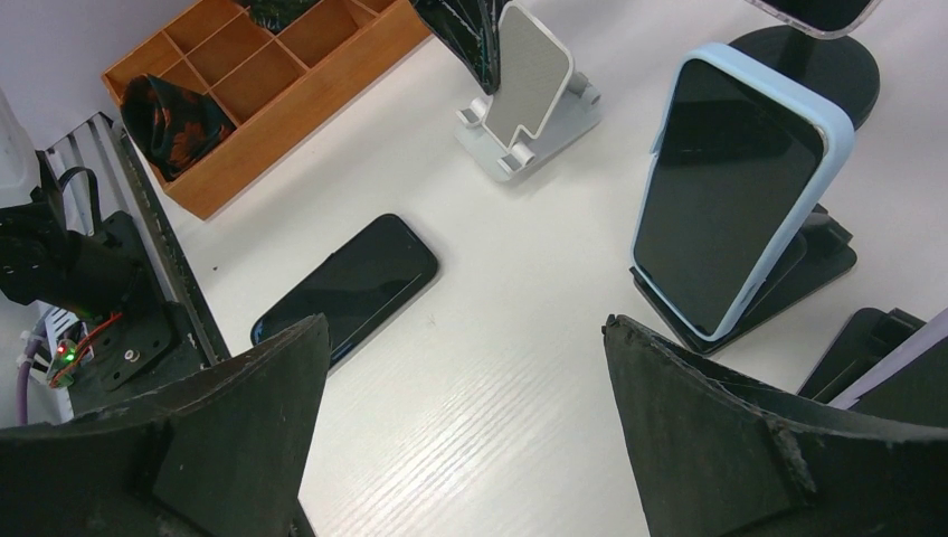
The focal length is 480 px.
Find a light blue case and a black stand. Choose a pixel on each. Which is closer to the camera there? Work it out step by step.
Light blue case: pixel (814, 109), depth ≈ 16.1 cm
Black stand: pixel (831, 66), depth ≈ 33.9 cm
Depths: 16.1 < 33.9
Closer to the camera: light blue case
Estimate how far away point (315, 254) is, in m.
0.409
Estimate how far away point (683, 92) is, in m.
0.206
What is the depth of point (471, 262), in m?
0.364
